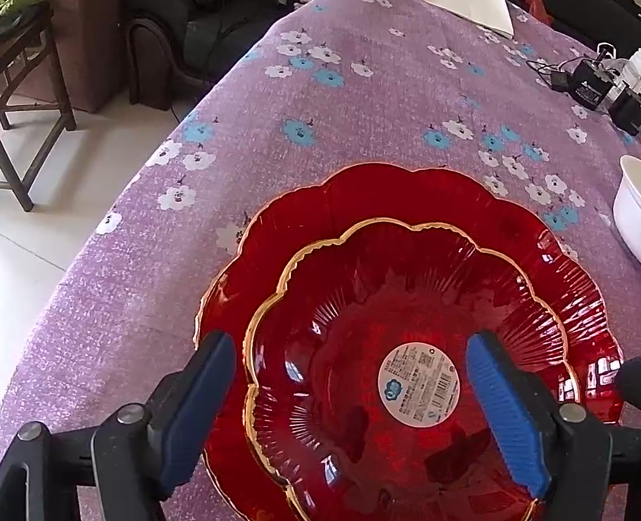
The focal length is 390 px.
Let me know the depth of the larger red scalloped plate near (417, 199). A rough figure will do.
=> 19 cm.
